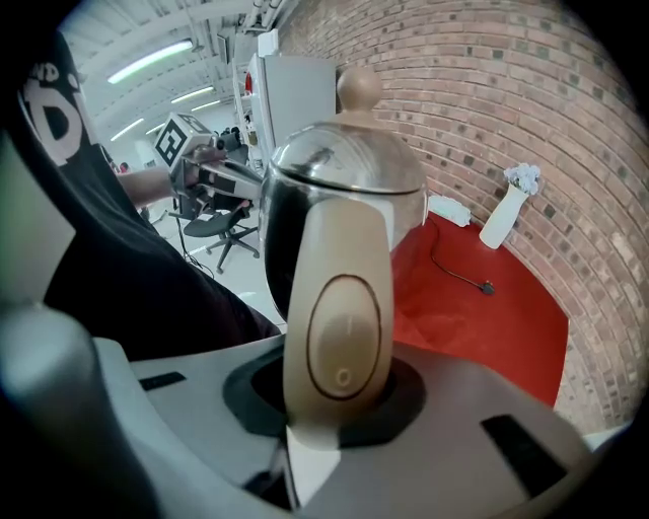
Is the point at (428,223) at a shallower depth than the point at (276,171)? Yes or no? no
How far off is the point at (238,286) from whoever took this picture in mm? 1198 mm
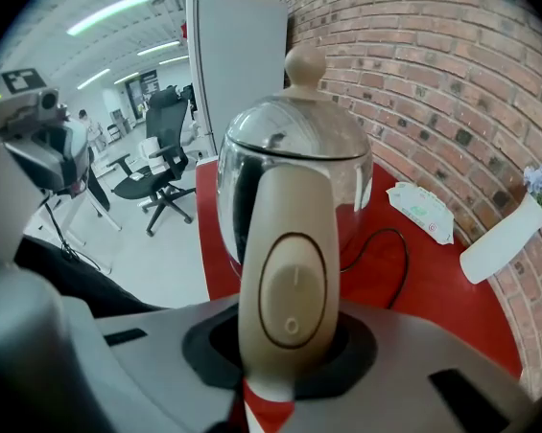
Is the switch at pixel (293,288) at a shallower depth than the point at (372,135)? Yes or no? yes
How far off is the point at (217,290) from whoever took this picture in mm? 196 mm
